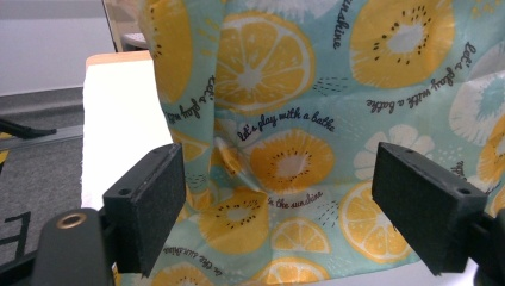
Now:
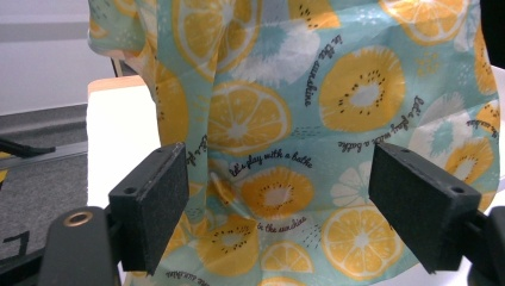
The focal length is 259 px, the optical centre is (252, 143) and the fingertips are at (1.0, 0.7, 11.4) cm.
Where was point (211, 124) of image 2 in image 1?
[219, 66]
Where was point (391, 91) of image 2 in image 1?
[436, 35]
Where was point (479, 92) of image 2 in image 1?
out of view
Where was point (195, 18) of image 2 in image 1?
out of view
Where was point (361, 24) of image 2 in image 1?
out of view
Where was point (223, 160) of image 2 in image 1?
[231, 120]
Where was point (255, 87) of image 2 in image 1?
[274, 20]
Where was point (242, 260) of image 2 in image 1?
[250, 237]
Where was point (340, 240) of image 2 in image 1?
[360, 218]
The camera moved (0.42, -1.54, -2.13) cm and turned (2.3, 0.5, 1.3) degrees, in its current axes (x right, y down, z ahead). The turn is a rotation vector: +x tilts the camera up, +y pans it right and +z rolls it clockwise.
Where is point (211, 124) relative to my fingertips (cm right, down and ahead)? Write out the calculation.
Match in image 1: (219, 66)
Lens distortion: small
With the camera's turn undone = (219, 66) rotated by (-2.3, -0.5, -1.3) degrees = (215, 78)
Disparity in y = 78 − 124 = -46 px
Pixels from centre = 78 − 143 = -65 px
Depth = (focal length × move down − pixels from centre × move ahead) ÷ disparity = (259 × (-1.54) − (-65) × (-2.13)) ÷ (-46) = (-398.86 − 138.45) ÷ (-46) = -537.31 ÷ (-46) = 11.7 cm
Right of the camera = (x − centre x) × depth ÷ focal length = (211 − 252) × 11.7 ÷ 259 = -1.9 cm
Down from the camera = (y − centre y) × depth ÷ focal length = (124 − 143) × 11.7 ÷ 259 = -0.9 cm
From the fingertips = (right, down, depth) − fingertips = (-1.9, -0.9, 11.7) − (1.0, 0.7, 11.4) = (-2.9, -1.6, 0.3) cm
Between the fingers? maybe
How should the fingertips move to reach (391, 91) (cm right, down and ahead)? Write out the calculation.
Match in image 1: (436, 35)
Lens distortion: small
With the camera's turn undone = (436, 35) rotated by (-2.3, -0.5, -1.3) degrees = (427, 44)
Disparity in y = 44 − 91 = -47 px
Pixels from centre = 44 − 143 = -99 px
Depth = (focal length × move down − pixels from centre × move ahead) ÷ disparity = (259 × (-1.54) − (-99) × (-2.13)) ÷ (-47) = (-398.86 − 210.87) ÷ (-47) = -609.73 ÷ (-47) = 13.0 cm
Right of the camera = (x − centre x) × depth ÷ focal length = (391 − 252) × 13.0 ÷ 259 = 7.0 cm
Down from the camera = (y − centre y) × depth ÷ focal length = (91 − 143) × 13.0 ÷ 259 = -2.6 cm
From the fingertips = (right, down, depth) − fingertips = (7.0, -2.6, 13.0) − (1.0, 0.7, 11.4) = (6.0, -3.3, 1.6) cm
Between the fingers? no
